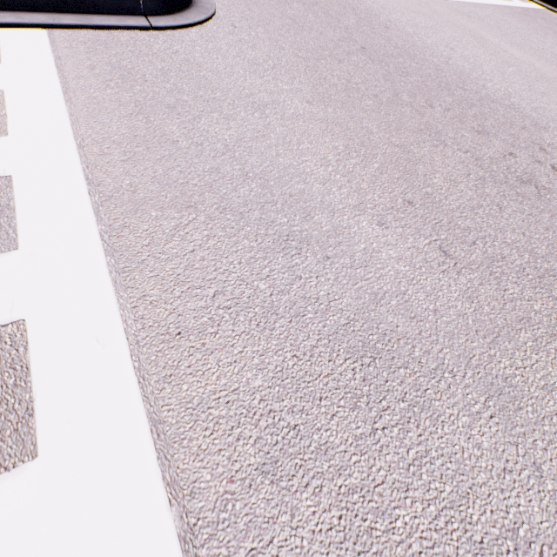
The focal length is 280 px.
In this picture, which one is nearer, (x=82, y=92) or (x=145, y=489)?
(x=145, y=489)

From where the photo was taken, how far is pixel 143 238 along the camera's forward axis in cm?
223

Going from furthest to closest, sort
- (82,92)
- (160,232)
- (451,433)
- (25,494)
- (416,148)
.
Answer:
(416,148)
(82,92)
(160,232)
(451,433)
(25,494)

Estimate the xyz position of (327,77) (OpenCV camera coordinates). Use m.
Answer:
(0.78, -3.19, 4.41)

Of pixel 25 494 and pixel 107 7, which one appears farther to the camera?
pixel 107 7

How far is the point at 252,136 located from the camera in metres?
3.22

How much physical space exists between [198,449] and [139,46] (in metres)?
5.05

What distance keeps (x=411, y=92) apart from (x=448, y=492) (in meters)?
5.40

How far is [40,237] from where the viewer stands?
2.08 meters

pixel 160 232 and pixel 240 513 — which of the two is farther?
pixel 160 232

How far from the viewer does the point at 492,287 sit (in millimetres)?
2576

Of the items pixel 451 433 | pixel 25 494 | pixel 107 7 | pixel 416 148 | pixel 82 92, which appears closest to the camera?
pixel 25 494

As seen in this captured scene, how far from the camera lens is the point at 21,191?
89.5 inches

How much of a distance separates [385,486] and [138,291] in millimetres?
1991

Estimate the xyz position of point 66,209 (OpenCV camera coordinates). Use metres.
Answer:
(-1.71, -0.56, 2.25)

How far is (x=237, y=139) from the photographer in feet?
10.3

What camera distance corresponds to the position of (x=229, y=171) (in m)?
2.82

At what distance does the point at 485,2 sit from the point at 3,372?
1598 centimetres

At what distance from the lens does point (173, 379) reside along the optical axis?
172cm

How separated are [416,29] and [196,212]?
312 inches

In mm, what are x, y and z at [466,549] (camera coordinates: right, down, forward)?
(1023, 1472, 1512)

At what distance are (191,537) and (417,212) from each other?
10.4 feet

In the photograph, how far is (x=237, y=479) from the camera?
4.94 ft
